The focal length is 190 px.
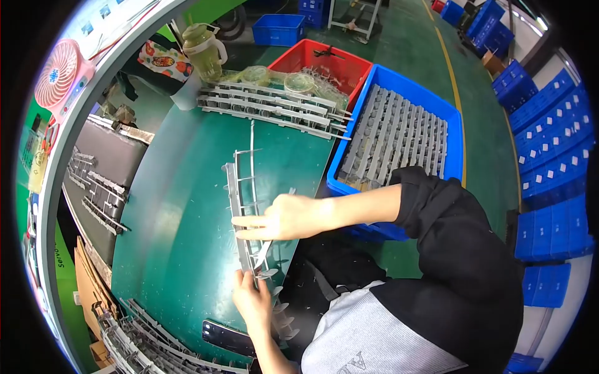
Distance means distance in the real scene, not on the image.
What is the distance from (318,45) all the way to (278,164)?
106.7 cm

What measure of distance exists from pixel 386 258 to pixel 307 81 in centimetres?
114.9

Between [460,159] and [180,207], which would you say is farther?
[460,159]

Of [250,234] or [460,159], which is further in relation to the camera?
[460,159]

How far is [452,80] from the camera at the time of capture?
1.670 m

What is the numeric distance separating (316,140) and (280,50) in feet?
5.946

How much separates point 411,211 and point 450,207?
0.065 m

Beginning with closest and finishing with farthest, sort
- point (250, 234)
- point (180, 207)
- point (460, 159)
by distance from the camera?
point (250, 234), point (180, 207), point (460, 159)

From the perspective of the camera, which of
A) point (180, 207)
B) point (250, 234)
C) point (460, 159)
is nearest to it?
point (250, 234)

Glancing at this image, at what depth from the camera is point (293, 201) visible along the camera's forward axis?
10.87 inches

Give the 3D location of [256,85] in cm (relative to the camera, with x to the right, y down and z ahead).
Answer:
(-15.6, -30.9, 48.0)

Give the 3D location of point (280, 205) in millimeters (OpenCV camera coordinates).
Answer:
(-42, 19, 270)

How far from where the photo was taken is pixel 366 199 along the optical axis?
0.286 m

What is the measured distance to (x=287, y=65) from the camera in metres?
1.119

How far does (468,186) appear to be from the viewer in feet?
4.139

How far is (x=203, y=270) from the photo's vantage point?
400 mm

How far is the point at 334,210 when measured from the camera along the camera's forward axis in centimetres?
28.5

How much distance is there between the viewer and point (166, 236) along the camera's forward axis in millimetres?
408

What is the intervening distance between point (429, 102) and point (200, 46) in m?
0.852

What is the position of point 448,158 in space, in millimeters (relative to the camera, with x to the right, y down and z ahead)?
(519, -122, 569)

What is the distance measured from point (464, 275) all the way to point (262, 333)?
0.328 metres

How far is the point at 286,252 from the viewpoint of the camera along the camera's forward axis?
1.406ft
